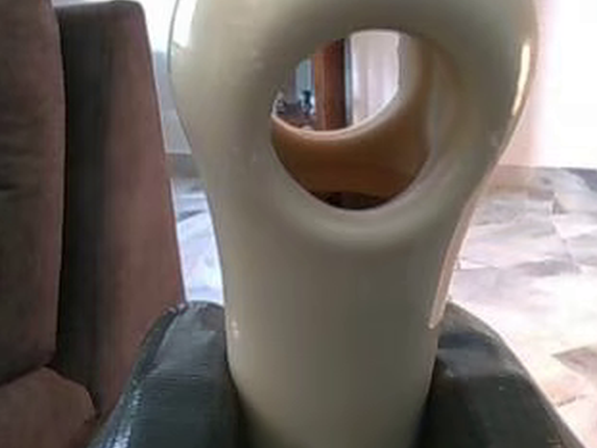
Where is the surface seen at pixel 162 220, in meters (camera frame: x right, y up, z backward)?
(-0.146, 0.004, -0.834)

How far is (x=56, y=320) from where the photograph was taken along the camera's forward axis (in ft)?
2.360

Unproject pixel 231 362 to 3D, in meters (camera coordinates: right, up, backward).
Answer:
(-0.007, -0.013, -0.074)

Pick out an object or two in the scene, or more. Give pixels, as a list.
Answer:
- cream broom handle (350,125)

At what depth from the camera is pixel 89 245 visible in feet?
2.436

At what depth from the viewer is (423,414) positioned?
7.7 cm

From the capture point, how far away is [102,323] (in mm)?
751

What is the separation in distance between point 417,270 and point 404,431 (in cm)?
1.9

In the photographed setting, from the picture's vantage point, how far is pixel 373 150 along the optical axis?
73 mm

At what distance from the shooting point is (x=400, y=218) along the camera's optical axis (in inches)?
2.48

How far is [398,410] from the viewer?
72 mm

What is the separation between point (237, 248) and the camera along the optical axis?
0.216 ft
